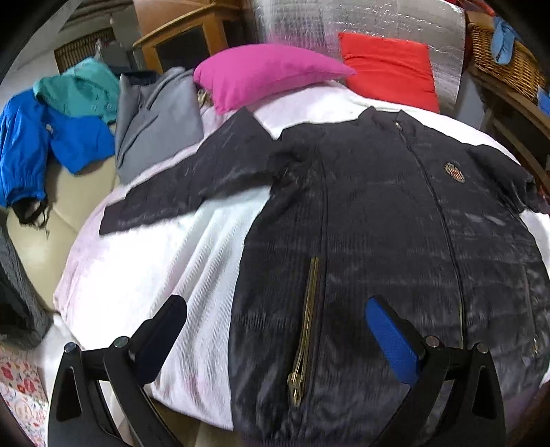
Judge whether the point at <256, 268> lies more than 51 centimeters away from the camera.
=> No
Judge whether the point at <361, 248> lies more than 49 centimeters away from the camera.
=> No
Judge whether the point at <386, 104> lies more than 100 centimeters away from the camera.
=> No
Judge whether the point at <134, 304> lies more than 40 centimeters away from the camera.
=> No
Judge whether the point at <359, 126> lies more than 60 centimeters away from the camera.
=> No
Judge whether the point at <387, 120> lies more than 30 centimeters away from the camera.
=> Yes
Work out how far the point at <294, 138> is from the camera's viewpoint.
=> Approximately 34.4 centimeters.
